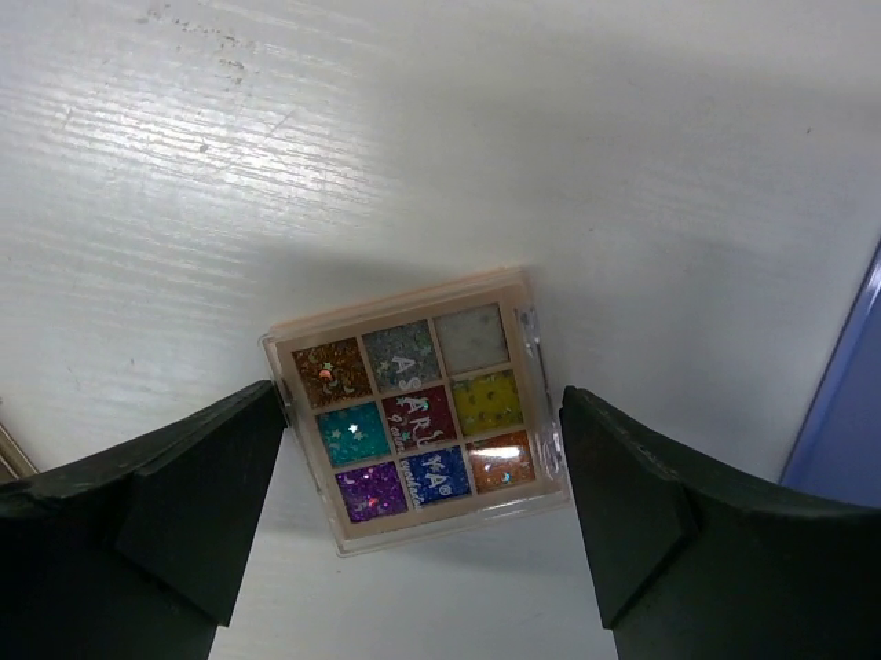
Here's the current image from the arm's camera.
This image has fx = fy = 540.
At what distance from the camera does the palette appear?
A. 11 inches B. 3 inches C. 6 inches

C

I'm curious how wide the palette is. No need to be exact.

3 inches.

